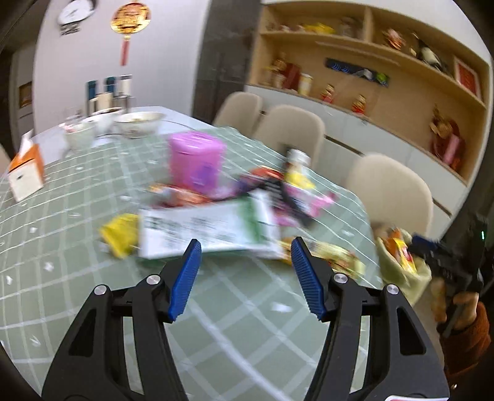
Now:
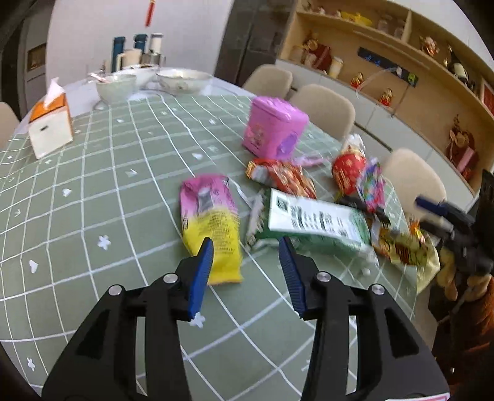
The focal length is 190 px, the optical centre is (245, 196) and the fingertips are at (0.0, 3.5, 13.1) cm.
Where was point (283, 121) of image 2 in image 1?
[192, 155]
